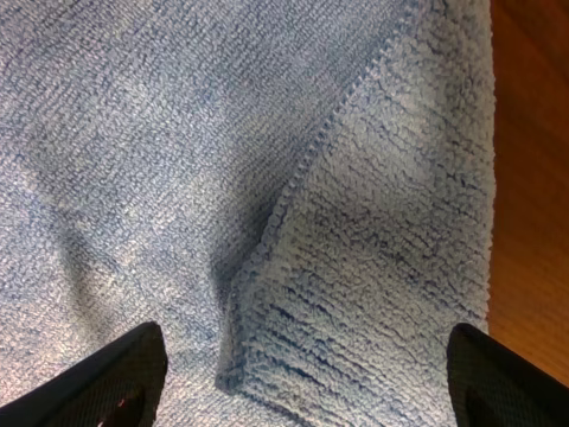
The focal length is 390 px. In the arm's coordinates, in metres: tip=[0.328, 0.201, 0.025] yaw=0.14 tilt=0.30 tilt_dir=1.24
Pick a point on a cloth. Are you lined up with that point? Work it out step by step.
Cloth: pixel (162, 141)
Spot straight below the gripper: (286, 299)
Offset right in the image ≈ -0.037 m
Offset up in the image ≈ 0.053 m
Image right, in the arm's axes = (cos(yaw), sin(yaw)) = (cos(0.14), sin(0.14)) = (0.990, 0.140)
Image up, in the arm's axes = (-sin(yaw), cos(yaw)) = (-0.140, 0.990)
Move = offset right × image right + offset up × image up = -0.037 × (0.990, 0.140) + 0.053 × (-0.140, 0.990) = (-0.044, 0.047) m
Goal = tip + move = (0.328, 0.201) + (-0.044, 0.047) = (0.284, 0.248) m
Distance to move = √((-0.044)² + 0.047²) = 0.064 m
Lined up (within 0.02 m)? 0.064 ≥ 0.02, so no
